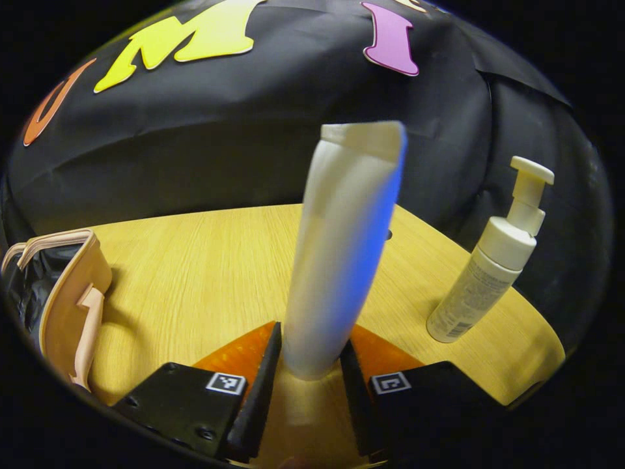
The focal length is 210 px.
Question: Find which of the wooden table @ (198, 273) and the spot at (255, 228) lies farther from the camera.
Answer: The spot at (255, 228)

Question: Find which of the spot at (241, 99) and the spot at (187, 280) lies farther from the camera.
Answer: The spot at (241, 99)

Question: Find which of the spot at (364, 112) and the spot at (463, 338) lies farther from the camera.
Answer: The spot at (364, 112)

Question: what is distance of the spot at (398, 115) to the camera
Answer: Roughly 33.2 cm

Question: camera to the spot at (378, 114) distance pls
Answer: Roughly 32.4 cm

Question: Distance between the spot at (378, 114) and the wooden table @ (198, 273) please
Answer: Roughly 42.2 cm

